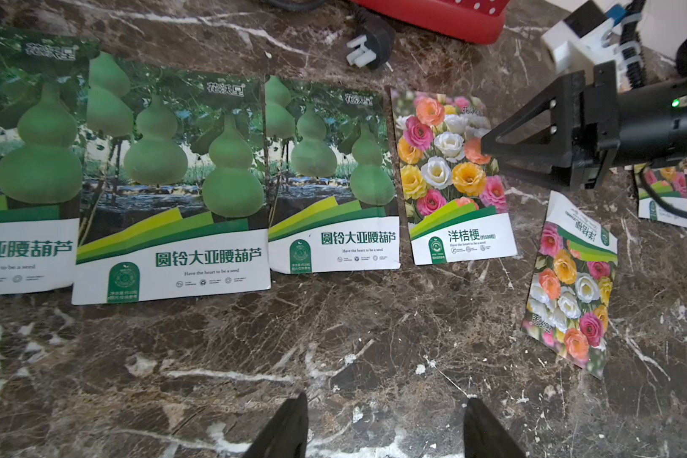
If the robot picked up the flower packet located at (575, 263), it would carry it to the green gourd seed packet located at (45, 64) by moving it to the left in the frame.
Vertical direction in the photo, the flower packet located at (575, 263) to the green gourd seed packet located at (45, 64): up.
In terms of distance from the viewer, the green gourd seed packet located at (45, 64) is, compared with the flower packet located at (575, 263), closer.
